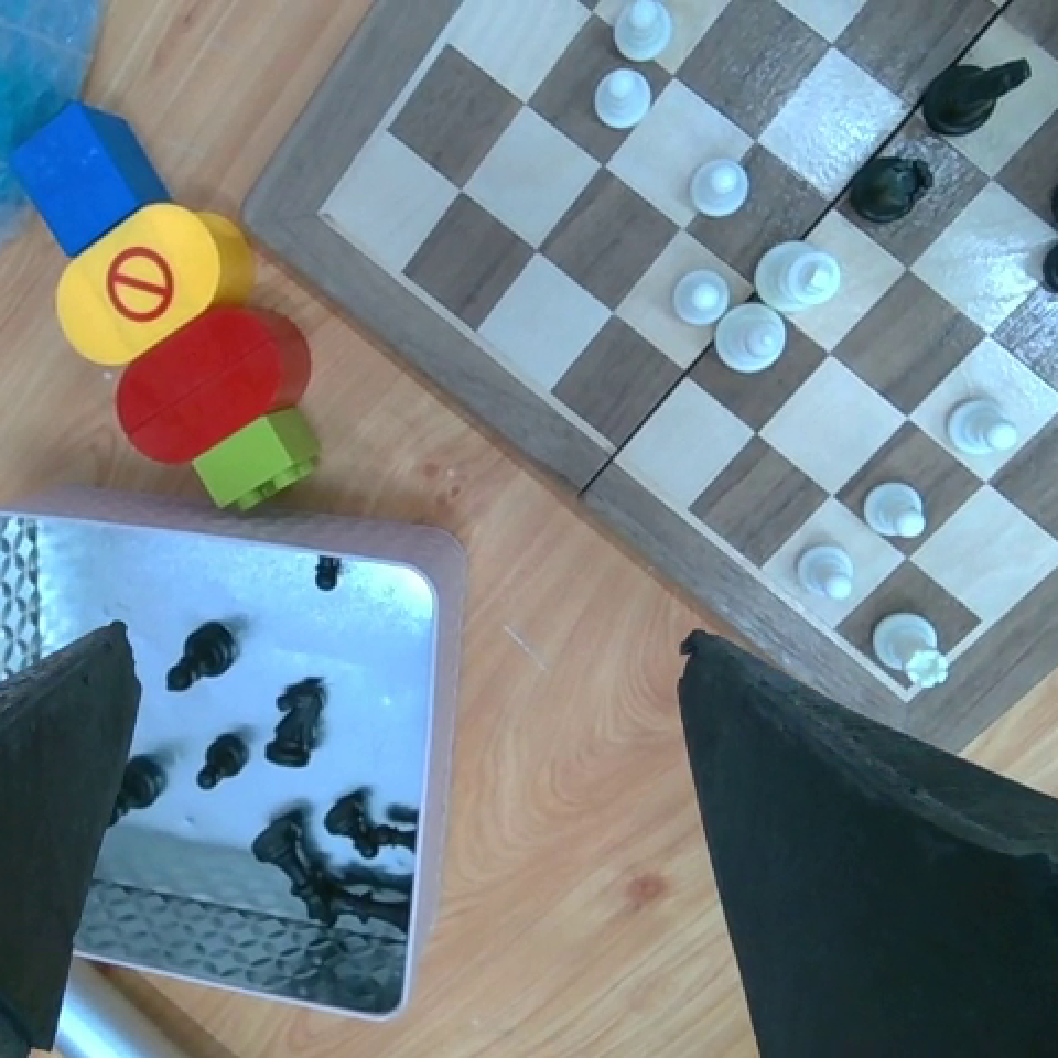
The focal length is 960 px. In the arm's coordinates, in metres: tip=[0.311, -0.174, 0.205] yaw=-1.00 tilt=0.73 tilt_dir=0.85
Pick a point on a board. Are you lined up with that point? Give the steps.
Board: at (492, 225)
Where the gripper would land if lowered straight down: (540, 487)
Error right in the picture ≈ -0.015 m
Error up in the picture ≈ 0.084 m
Picture right, in the arm's axes = (cos(yaw), sin(yaw)) = (cos(-1.00), sin(-1.00)) = (0.540, -0.841)
Picture up, in the arm's axes = (-sin(yaw), cos(yaw)) = (0.841, 0.540)
Move = error right * picture right + error up * picture up = -0.015 * (0.540, -0.841) + 0.084 * (0.841, 0.540) = (0.063, 0.058) m
Target = tip + move = (0.311, -0.174) + (0.063, 0.058) = (0.374, -0.116) m
Length of the move = sqrt(0.063^2 + 0.058^2) = 0.086 m
Lined up (within 0.02 m)? 0.086 >= 0.02, so no
